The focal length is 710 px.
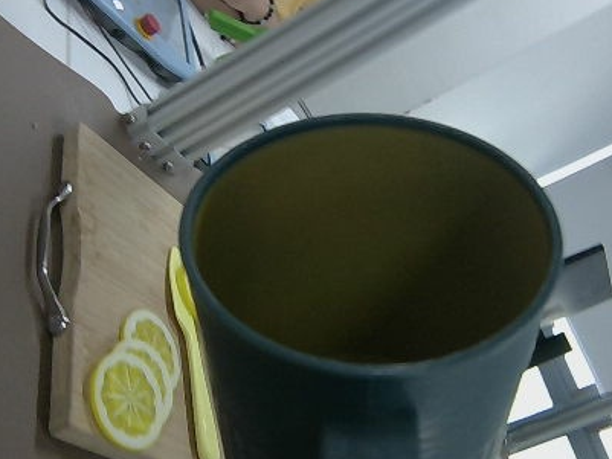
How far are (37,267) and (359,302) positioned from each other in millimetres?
297

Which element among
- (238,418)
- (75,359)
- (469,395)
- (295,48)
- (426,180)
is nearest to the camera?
(469,395)

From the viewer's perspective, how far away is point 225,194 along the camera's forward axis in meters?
0.171

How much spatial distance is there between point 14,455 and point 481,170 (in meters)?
0.304

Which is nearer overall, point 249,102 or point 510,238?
point 510,238

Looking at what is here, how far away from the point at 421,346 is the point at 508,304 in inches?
1.66

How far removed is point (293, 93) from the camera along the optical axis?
0.609 m

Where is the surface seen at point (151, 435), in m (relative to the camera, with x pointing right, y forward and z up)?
(-0.093, 0.434, -0.124)

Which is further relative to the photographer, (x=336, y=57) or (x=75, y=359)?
(x=336, y=57)

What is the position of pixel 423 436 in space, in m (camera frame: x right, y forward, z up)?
(0.021, 0.129, -0.037)

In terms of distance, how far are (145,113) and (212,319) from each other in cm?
50.6

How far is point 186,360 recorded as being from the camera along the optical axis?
515 millimetres

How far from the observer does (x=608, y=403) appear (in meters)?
1.494

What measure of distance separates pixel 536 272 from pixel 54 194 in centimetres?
40.7

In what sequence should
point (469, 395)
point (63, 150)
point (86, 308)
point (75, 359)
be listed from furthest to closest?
1. point (63, 150)
2. point (86, 308)
3. point (75, 359)
4. point (469, 395)

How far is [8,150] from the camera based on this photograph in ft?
1.535

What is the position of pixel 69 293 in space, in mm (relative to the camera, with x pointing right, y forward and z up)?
(-146, 441, -39)

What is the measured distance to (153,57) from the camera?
0.973 meters

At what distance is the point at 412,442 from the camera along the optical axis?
124 millimetres

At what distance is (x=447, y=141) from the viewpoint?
17.0 centimetres

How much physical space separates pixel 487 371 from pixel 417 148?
6.5 cm

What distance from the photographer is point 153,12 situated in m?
1.034

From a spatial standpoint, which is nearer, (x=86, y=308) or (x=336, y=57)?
(x=86, y=308)
